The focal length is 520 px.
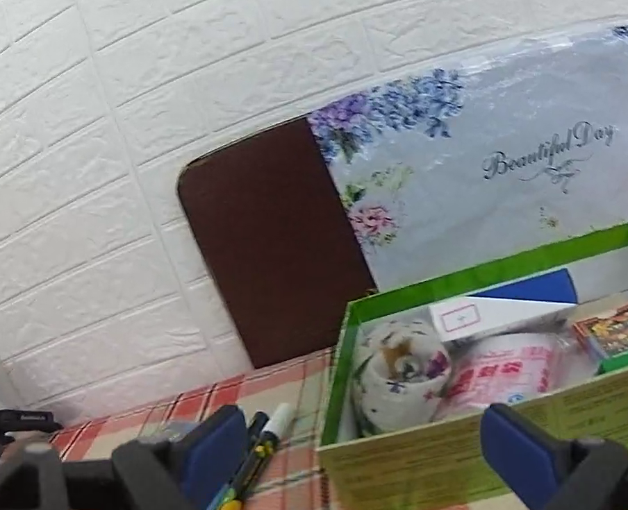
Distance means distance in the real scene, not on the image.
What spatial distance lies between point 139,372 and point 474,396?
0.46m

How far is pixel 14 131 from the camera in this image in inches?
21.90

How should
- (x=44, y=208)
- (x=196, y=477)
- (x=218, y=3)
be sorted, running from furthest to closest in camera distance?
(x=44, y=208) → (x=218, y=3) → (x=196, y=477)

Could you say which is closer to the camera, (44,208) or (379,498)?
(379,498)

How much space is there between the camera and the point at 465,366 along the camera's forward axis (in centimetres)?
36.0

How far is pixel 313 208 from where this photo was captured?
0.55m

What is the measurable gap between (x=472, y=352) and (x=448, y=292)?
8.3 centimetres

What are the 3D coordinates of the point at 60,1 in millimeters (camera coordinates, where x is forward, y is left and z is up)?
(516, 310, 308)

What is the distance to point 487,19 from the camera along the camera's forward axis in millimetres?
511

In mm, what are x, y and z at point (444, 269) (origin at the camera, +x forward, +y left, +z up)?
(552, -142, -15)

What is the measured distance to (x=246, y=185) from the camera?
549 millimetres

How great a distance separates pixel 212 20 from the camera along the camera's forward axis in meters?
0.52

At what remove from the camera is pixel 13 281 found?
0.60 metres

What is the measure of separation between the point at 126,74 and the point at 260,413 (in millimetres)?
396

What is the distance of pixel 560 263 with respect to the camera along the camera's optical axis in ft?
1.37

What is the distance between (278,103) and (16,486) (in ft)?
1.68

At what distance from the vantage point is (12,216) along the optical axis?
1.907 feet

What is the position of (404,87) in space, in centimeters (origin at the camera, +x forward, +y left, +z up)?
(51.6, -9.1, 17.7)

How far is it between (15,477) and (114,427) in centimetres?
55.5

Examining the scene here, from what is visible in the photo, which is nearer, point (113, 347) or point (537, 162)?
point (537, 162)

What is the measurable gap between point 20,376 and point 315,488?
51.2 centimetres

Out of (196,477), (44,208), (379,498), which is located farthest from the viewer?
(44,208)

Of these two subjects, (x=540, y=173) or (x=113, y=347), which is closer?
(x=540, y=173)
